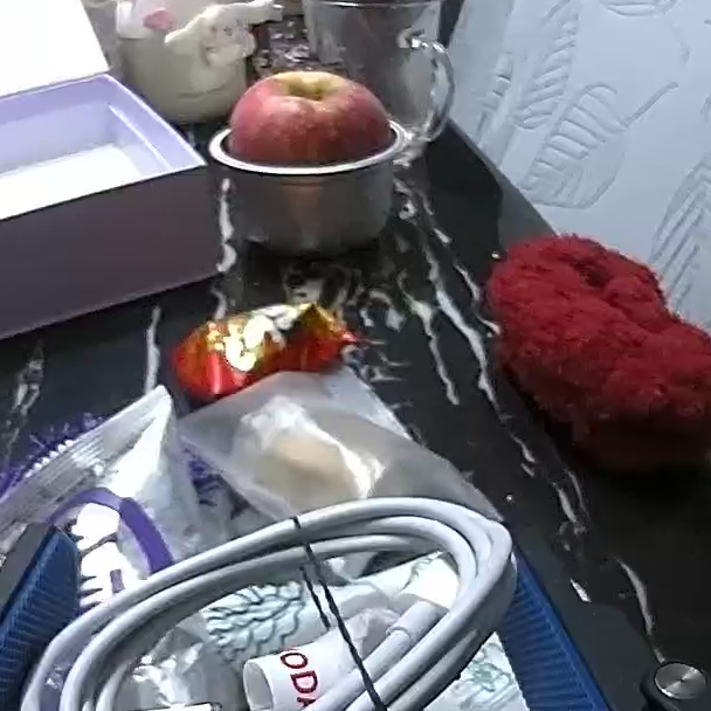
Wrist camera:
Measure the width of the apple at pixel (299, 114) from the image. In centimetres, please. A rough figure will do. Approx. 7 cm.
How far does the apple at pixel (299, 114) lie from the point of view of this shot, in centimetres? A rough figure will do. Approx. 31 cm.
